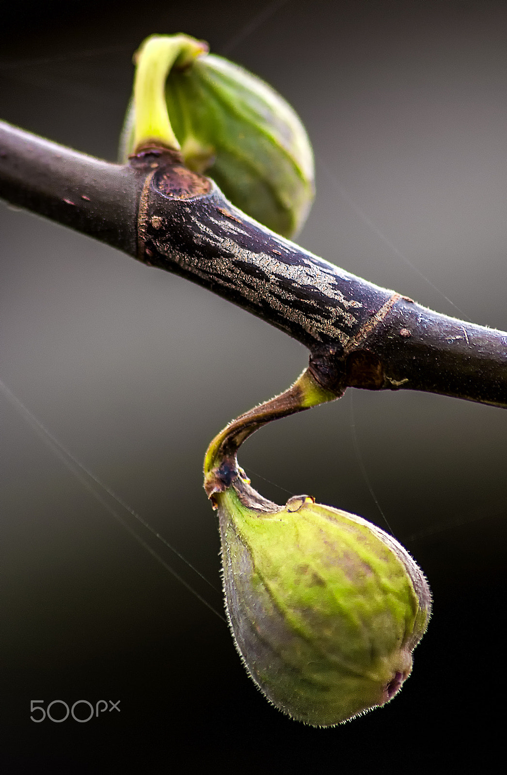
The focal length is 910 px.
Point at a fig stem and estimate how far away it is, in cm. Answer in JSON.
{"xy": [252, 423], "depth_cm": 8.9}
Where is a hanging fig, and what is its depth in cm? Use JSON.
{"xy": [313, 587], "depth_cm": 8.7}
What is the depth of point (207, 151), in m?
0.122
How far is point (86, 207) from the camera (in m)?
0.094
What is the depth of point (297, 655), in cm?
8.9
